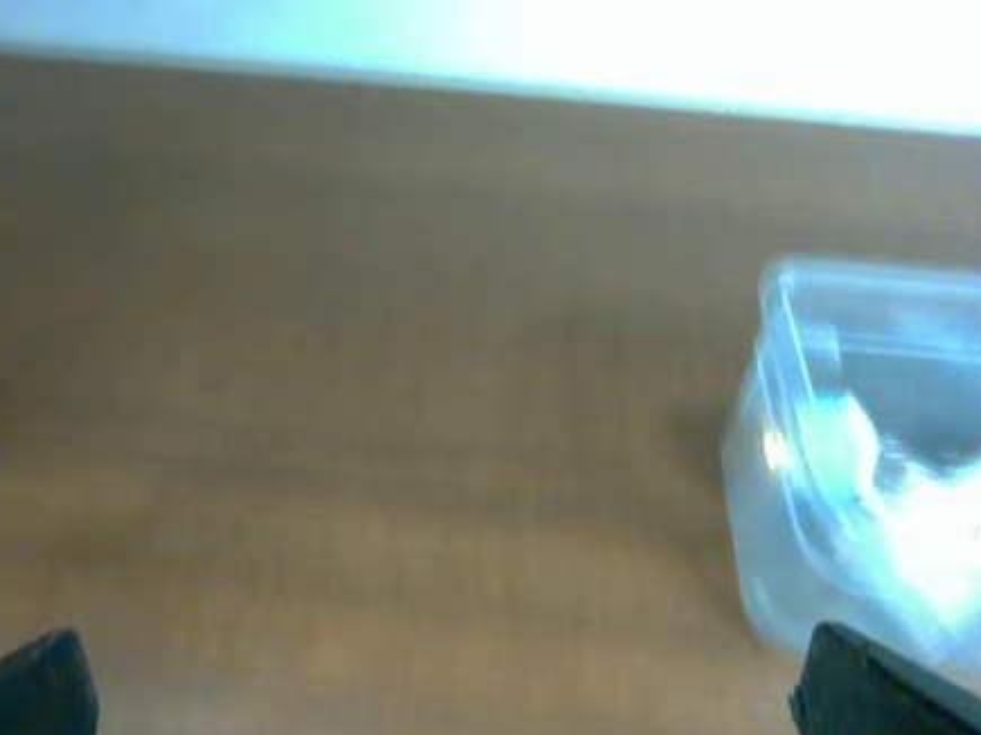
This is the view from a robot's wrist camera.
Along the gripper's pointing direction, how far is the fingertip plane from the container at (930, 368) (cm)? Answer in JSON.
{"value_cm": 22.2}
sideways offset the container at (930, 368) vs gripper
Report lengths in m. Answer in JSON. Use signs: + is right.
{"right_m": 0.208}
